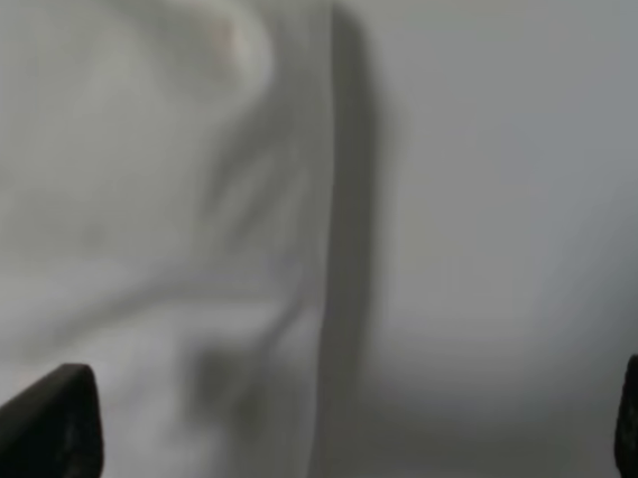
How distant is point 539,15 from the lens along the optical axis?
189mm

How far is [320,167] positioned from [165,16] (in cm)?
5.6

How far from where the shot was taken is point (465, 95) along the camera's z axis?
0.189 meters

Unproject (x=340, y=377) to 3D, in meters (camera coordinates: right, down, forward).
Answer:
(0.006, 0.039, 0.192)

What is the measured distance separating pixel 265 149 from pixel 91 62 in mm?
48

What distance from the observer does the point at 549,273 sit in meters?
0.196

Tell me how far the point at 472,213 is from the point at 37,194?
0.380ft

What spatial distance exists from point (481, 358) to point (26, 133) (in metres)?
0.137

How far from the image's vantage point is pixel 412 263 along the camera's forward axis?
19.1 centimetres

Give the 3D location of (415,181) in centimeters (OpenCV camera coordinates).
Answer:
(2.7, -1.6, 18.9)

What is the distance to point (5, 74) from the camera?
17.4cm

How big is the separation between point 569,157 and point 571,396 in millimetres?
70

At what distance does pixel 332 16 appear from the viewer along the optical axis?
18.3 cm

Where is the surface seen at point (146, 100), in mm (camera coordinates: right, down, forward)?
(-44, -35, 175)

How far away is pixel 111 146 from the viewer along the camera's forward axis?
17.6 centimetres

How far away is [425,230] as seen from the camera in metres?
0.191

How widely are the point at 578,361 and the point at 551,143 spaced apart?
0.064 m

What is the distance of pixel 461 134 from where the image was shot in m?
0.189
